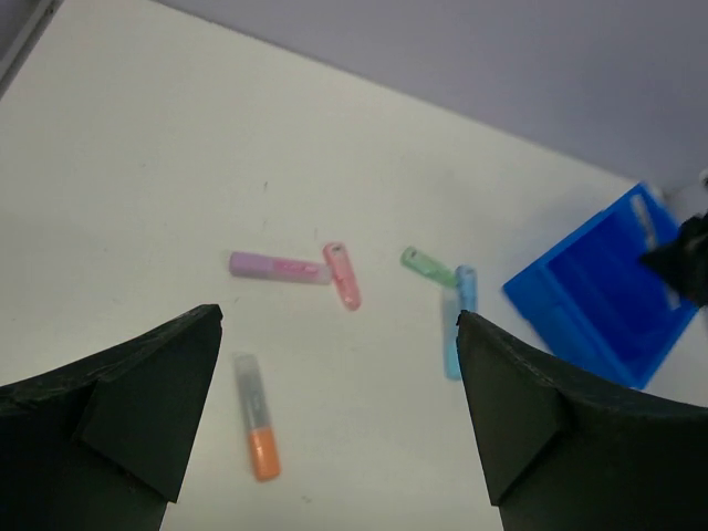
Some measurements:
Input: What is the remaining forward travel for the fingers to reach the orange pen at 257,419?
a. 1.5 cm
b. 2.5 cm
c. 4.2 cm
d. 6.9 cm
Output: d
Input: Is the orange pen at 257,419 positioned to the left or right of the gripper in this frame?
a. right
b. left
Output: b
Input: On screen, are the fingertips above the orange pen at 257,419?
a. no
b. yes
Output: b
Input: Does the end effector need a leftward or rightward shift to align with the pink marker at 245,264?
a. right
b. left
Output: b
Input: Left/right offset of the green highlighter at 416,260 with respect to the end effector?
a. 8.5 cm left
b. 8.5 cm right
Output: b
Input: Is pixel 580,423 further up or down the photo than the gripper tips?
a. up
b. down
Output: b
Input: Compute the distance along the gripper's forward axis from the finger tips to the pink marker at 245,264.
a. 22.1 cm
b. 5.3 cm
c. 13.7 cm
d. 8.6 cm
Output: a
